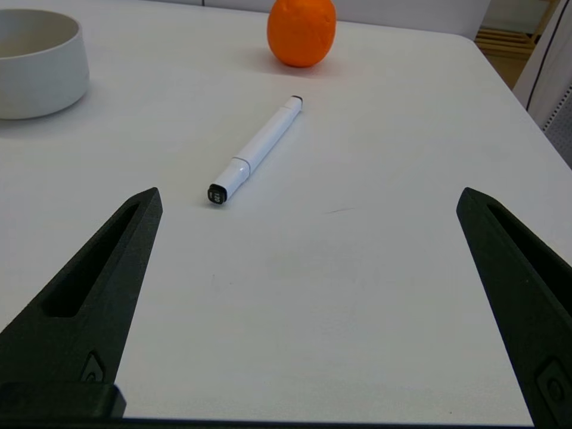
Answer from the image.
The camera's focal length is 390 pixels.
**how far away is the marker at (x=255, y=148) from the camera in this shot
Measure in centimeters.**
33.0cm

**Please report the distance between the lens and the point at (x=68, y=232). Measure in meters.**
0.266m

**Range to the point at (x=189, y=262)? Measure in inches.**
10.2in

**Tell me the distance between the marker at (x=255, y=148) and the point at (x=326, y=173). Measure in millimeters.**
66mm

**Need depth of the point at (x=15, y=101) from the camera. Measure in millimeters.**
329mm

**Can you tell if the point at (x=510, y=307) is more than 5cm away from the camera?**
yes

